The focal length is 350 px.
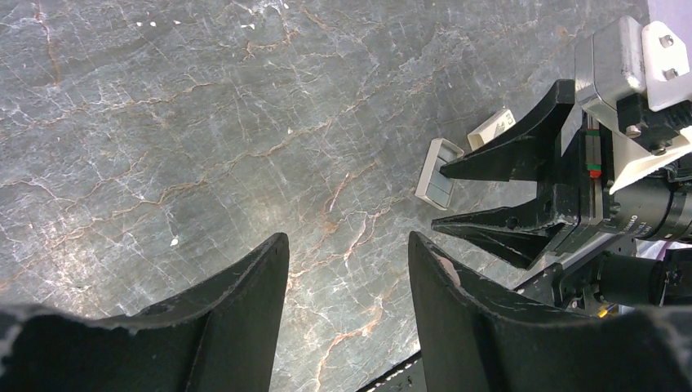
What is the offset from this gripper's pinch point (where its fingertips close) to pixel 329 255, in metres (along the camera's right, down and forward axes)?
(-0.015, 0.026, 0.120)

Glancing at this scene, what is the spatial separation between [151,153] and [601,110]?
0.776 feet

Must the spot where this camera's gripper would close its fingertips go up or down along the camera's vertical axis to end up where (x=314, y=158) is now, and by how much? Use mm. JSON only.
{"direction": "up", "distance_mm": 48}

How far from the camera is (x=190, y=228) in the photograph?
0.725ft

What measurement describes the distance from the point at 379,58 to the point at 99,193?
0.729ft

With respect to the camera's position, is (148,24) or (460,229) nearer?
(148,24)

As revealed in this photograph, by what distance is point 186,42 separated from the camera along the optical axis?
0.22 m

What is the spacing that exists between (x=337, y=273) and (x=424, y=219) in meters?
0.10

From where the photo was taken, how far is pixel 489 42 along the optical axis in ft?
1.18

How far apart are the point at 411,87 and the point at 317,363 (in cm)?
23.9

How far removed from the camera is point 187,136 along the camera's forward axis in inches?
8.65

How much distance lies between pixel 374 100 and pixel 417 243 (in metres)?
0.19

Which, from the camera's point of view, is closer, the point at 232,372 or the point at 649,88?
the point at 232,372

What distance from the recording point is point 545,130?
0.23 meters

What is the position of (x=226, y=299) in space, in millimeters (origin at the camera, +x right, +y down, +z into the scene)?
(-29, 24, 82)

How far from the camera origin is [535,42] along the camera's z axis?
39.9 centimetres

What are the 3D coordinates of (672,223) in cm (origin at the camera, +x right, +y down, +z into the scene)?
(18.8, 1.5, 20.4)

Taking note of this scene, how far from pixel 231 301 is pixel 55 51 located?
0.20 metres

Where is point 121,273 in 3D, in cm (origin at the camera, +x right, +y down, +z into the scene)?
(-13.3, 4.4, 20.3)

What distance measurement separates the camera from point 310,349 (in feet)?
0.86

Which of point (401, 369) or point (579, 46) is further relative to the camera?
point (401, 369)

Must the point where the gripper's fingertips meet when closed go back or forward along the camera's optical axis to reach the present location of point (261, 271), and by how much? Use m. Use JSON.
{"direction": "back", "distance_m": 0.046}

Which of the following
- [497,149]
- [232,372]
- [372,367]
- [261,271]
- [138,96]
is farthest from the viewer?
[372,367]

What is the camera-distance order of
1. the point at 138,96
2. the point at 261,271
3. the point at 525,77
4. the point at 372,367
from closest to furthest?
the point at 261,271 → the point at 138,96 → the point at 372,367 → the point at 525,77

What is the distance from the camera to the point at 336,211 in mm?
273

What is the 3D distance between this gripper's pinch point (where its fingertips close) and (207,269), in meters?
0.12

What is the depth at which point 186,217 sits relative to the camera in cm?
22.0
